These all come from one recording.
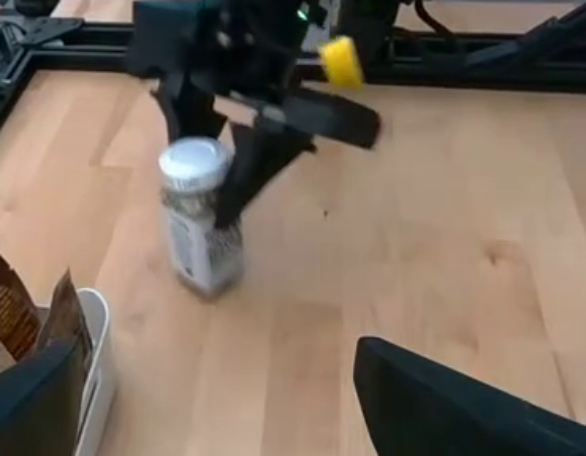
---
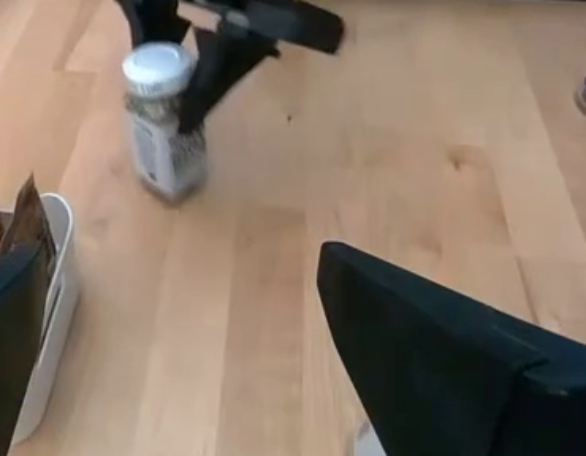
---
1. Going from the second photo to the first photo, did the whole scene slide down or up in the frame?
down
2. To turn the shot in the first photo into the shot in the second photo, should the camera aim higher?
no
